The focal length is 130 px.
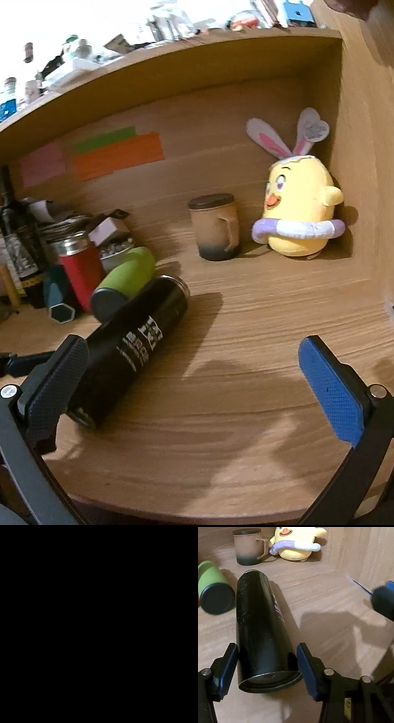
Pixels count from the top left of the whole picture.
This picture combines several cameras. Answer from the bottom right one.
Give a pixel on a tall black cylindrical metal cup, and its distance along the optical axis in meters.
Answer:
(259, 624), 0.130 meters

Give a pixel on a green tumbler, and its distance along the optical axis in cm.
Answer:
(214, 587), 17.6 cm

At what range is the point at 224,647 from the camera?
0.568ft

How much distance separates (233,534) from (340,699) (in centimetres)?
44.6

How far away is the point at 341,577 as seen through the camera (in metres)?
0.382

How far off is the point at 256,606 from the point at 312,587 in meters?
0.202

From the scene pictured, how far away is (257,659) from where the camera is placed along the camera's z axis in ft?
0.332

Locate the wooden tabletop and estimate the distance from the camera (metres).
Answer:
(322, 607), 0.266 metres

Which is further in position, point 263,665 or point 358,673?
point 358,673

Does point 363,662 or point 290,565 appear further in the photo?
point 290,565

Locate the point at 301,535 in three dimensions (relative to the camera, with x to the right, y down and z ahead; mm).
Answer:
(29, -267, 338)

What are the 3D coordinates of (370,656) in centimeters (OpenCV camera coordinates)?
(12.7, 5.4, 19.4)

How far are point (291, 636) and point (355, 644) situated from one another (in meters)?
0.109

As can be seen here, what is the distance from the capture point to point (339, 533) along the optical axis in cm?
33.3

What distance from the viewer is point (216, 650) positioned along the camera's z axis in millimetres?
166

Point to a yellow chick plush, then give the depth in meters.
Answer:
(296, 535), 0.337 meters

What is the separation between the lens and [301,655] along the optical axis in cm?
10.7

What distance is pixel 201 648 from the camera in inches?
6.38

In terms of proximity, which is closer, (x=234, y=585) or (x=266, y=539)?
(x=234, y=585)

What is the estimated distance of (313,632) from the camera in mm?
217
